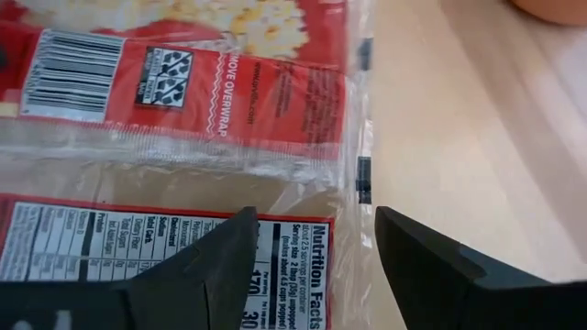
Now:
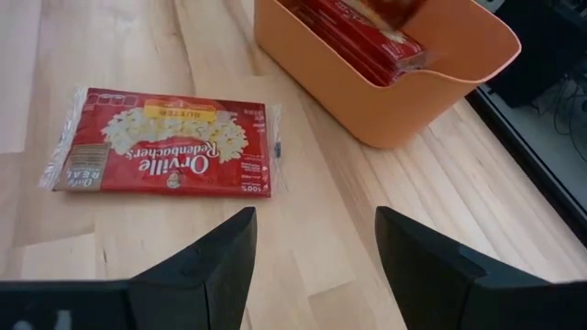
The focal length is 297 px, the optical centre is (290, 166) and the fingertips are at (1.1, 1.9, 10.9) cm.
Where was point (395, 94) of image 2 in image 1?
out of view
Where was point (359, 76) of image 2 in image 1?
out of view
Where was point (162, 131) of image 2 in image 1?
[141, 8]
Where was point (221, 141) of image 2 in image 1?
[254, 33]
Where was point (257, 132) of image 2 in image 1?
[327, 15]
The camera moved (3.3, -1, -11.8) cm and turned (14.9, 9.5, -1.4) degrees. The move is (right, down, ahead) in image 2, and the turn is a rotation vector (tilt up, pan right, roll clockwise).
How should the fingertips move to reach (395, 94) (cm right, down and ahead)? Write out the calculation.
Match in image 1: out of view, so can't triangulate
Estimated depth ~ 27.1 cm
Right of the camera = (x - centre x) * depth / focal length = (395 - 290) * 27.1 / 297 = 9.6 cm
Down from the camera = (y - centre y) * depth / focal length = (94 - 166) * 27.1 / 297 = -6.6 cm
Offset = (right, down, depth) - fingertips = (9.6, -6.6, 27.1) - (1.1, 1.9, 10.9) = (8.5, -8.5, 16.2) cm
Between the fingers? no
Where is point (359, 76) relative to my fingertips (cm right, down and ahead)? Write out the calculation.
Match in image 1: out of view, so can't triangulate
Estimated depth ~ 28.6 cm
Right of the camera = (x - centre x) * depth / focal length = (359 - 290) * 28.6 / 297 = 6.6 cm
Down from the camera = (y - centre y) * depth / focal length = (76 - 166) * 28.6 / 297 = -8.7 cm
Offset = (right, down, depth) - fingertips = (6.6, -8.7, 28.6) - (1.1, 1.9, 10.9) = (5.5, -10.6, 17.7) cm
Between the fingers? no
